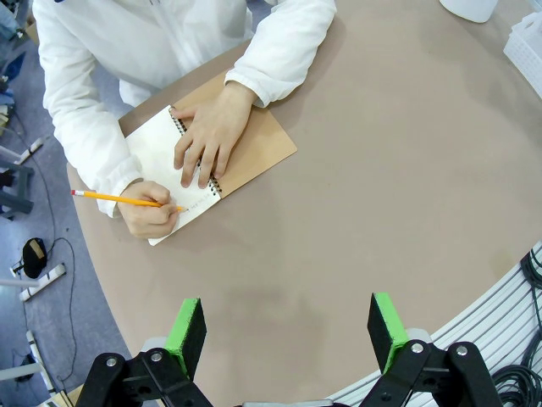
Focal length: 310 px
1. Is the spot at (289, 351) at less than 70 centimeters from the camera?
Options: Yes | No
Yes
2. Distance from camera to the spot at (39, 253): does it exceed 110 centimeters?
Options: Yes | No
Yes
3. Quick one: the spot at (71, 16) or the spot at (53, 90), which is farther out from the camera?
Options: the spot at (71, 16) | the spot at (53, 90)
the spot at (53, 90)
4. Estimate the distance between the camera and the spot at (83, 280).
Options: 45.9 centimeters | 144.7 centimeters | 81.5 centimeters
144.7 centimeters
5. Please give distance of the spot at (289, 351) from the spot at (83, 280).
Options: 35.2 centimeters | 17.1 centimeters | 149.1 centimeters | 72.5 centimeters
149.1 centimeters
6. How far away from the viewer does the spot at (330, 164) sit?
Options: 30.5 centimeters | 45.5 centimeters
45.5 centimeters
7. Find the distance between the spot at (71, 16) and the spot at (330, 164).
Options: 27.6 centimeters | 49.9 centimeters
49.9 centimeters
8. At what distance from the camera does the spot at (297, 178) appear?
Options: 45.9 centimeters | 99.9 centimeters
45.9 centimeters
